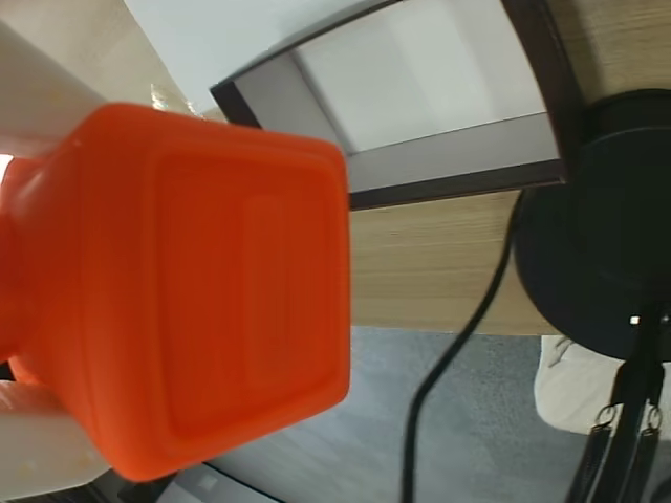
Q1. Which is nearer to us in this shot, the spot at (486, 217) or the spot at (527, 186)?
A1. Looks like the spot at (527, 186).

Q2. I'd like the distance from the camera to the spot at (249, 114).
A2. Depth: 0.240 m.

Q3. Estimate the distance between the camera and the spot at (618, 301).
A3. It's 0.218 m away.

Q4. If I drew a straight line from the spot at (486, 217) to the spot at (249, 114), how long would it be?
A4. About 0.145 m.

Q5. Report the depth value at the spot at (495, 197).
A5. The camera is 0.254 m from the spot at (495, 197).

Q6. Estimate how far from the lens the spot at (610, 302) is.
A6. 0.222 m from the camera.

